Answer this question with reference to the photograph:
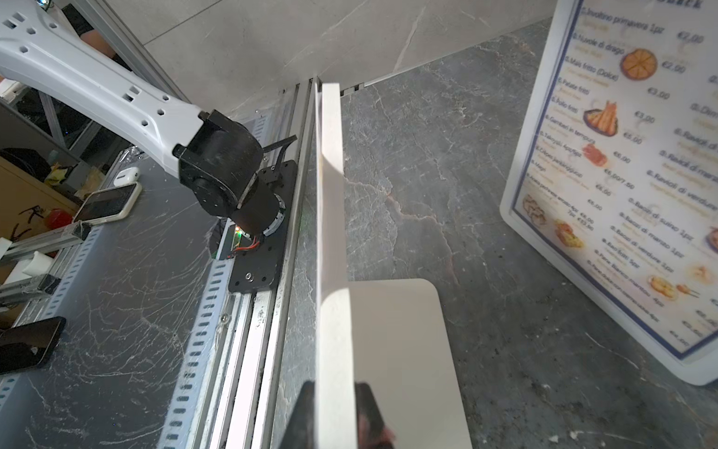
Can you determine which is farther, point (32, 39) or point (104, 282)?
point (104, 282)

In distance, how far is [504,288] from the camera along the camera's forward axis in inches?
11.03

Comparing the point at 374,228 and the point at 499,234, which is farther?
the point at 374,228

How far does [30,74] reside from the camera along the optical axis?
0.855ft

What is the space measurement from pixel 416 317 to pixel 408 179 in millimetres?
162

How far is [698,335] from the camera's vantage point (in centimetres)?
19.3

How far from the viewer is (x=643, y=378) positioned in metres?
0.221

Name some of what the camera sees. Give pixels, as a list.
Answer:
- thin white plate (332, 228)

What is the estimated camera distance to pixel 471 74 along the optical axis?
1.456 ft

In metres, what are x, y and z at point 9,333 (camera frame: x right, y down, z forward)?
(-0.600, 0.174, 0.501)

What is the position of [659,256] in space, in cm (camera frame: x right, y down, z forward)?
(17.7, 1.7, 19.6)

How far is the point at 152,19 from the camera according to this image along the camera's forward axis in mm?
528

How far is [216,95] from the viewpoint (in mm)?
639

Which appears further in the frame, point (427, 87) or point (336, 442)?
point (427, 87)

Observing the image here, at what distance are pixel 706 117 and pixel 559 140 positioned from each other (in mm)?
75

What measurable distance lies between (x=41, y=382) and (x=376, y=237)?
0.528 meters

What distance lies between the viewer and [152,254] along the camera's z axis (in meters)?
0.495

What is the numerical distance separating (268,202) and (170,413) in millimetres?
243
